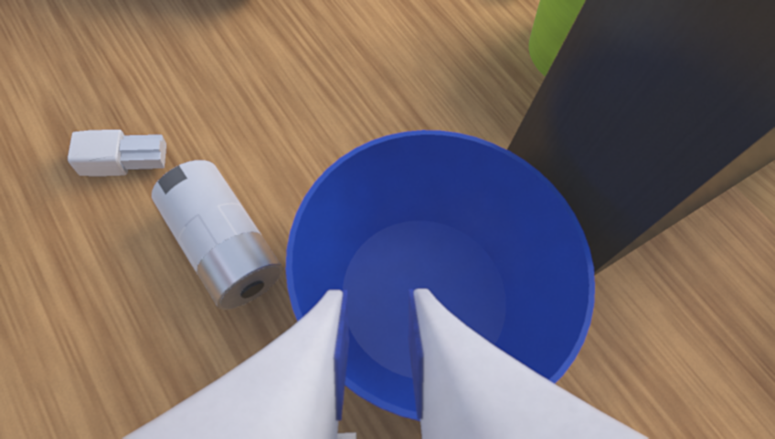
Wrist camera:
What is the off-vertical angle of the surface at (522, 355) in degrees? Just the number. 30
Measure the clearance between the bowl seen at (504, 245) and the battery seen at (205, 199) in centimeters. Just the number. 1.0
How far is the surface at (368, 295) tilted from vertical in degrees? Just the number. 90
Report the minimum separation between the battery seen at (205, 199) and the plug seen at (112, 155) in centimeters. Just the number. 1.7
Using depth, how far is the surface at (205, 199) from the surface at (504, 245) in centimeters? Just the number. 11.2
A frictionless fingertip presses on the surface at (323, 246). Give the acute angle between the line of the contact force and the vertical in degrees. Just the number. 61
